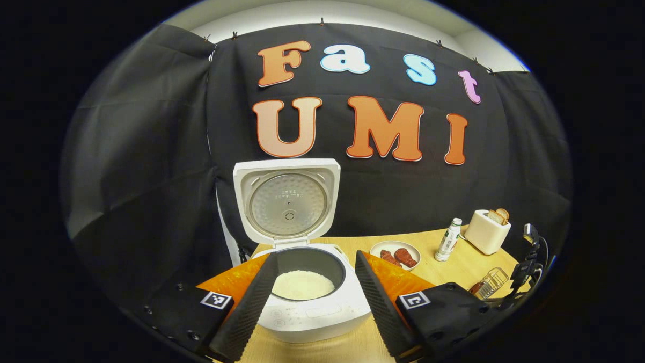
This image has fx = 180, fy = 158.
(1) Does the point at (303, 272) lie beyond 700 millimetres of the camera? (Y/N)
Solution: N
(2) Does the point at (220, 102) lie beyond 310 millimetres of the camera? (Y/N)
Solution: Y
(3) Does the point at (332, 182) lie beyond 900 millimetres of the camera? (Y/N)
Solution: N
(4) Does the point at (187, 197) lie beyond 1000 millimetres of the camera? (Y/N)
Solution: N
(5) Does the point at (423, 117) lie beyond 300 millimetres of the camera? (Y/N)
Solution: Y
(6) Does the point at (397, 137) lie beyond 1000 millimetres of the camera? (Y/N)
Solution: N
